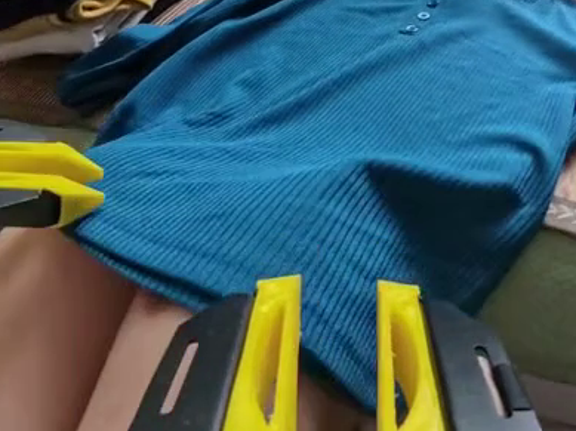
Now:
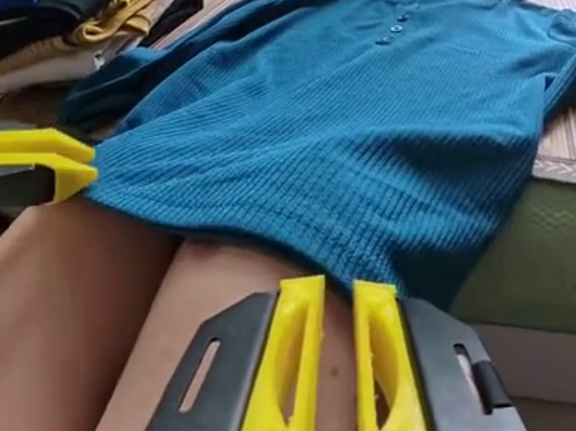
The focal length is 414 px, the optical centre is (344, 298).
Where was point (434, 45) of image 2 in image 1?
[463, 40]
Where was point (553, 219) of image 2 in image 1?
[558, 274]
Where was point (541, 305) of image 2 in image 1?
[532, 356]
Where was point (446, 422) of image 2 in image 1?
moved
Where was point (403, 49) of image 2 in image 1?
[427, 43]
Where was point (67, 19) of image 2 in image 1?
out of view
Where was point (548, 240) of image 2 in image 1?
[549, 295]
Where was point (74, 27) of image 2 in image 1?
[70, 3]
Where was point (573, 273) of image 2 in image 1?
[571, 331]
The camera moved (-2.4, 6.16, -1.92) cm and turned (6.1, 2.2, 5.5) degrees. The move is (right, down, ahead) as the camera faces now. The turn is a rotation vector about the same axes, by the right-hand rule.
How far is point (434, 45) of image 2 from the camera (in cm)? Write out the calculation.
Same point in image 1: (463, 40)
Lens distortion: too large to triangulate
Depth ≈ 43.0 cm
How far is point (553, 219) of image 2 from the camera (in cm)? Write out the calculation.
Same point in image 1: (558, 274)
Lens distortion: too large to triangulate
Depth ≈ 30.9 cm
